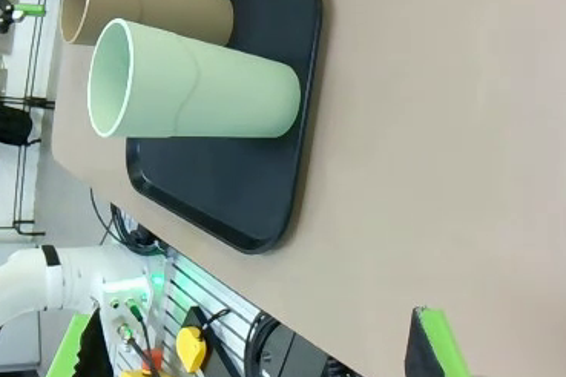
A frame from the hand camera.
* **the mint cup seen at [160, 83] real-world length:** 170 millimeters
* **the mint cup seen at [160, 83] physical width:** 72 millimeters
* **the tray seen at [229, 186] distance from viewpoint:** 548 millimeters
